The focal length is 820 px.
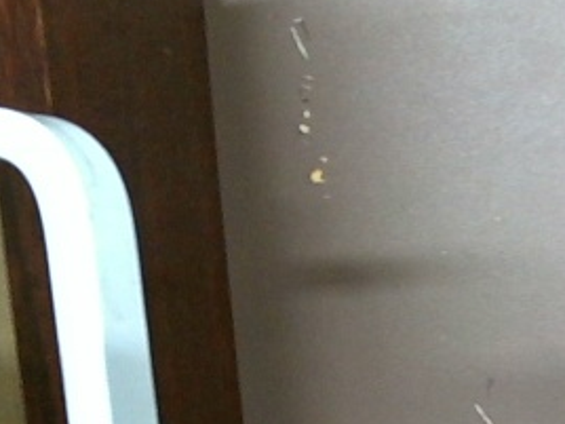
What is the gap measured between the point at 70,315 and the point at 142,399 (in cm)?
1.7

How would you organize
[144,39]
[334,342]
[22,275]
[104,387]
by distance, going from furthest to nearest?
[334,342] > [144,39] > [22,275] > [104,387]

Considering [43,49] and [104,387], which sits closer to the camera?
[104,387]

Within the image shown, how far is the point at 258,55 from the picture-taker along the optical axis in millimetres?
283

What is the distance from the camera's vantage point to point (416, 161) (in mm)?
261

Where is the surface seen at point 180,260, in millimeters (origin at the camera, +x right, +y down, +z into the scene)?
(-29, 15, 254)

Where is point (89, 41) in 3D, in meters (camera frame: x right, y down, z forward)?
(-0.048, -0.043, 0.223)

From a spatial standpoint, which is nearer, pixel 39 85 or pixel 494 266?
pixel 39 85

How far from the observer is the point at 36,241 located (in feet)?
0.563

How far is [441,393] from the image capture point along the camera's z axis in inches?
10.23

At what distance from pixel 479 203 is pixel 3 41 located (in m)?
0.145

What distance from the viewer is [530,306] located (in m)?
0.247

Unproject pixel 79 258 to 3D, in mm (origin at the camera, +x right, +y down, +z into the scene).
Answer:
(-30, 7, 130)

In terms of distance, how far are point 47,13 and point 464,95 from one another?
0.396 ft

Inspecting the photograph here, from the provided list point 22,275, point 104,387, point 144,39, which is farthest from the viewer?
point 144,39

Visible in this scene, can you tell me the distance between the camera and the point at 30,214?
0.171 m

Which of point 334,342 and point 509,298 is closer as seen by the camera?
point 509,298

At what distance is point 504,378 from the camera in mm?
251

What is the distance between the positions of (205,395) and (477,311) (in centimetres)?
8.9

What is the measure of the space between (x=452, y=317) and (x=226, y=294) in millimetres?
76

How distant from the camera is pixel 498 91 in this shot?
0.250 m

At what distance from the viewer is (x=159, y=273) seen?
24.3 cm

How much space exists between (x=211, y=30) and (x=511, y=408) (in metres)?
0.161
